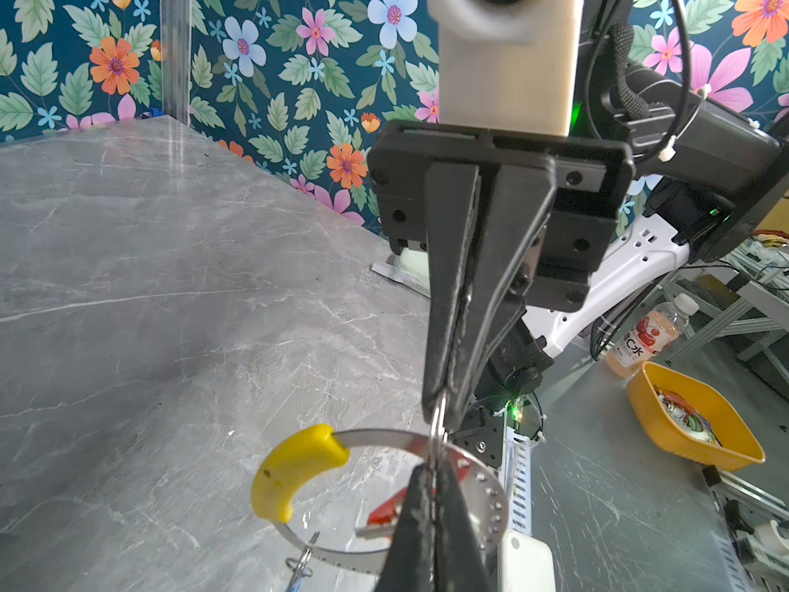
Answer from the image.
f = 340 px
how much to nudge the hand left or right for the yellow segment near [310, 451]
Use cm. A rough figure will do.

left: 4

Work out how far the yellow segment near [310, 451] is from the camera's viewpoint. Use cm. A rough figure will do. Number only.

11

